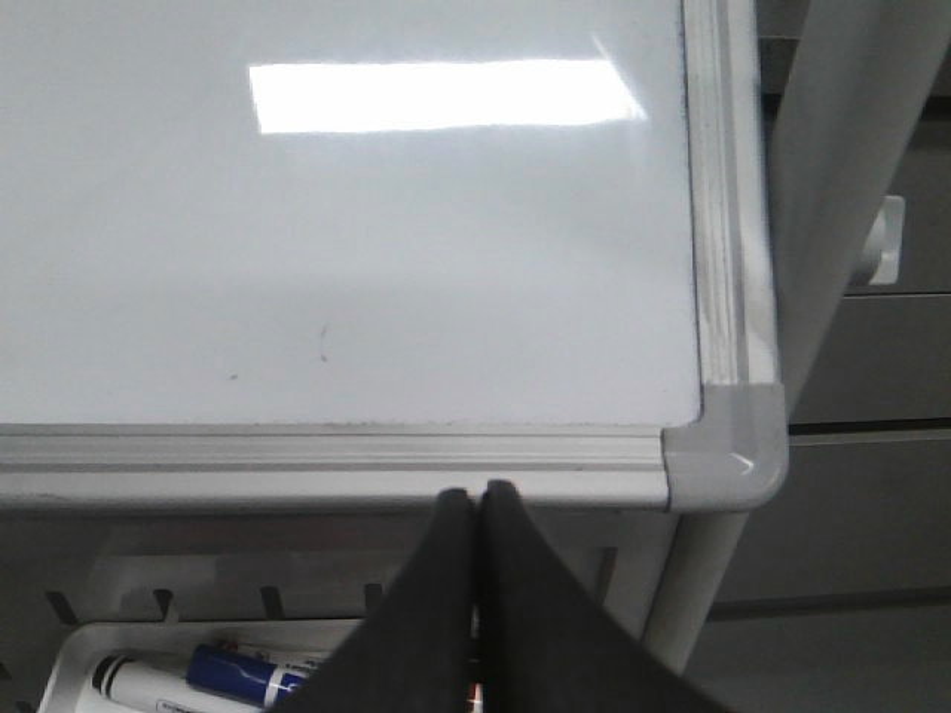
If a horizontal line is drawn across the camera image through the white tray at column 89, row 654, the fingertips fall above it.
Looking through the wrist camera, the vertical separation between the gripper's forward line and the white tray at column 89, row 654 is 6 inches down.
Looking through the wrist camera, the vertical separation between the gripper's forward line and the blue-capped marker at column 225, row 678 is 6 inches down.
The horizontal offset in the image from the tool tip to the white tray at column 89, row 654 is 6 inches to the left.
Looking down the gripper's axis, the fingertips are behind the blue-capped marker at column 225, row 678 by 5 inches.
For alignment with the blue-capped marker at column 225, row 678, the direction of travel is left.
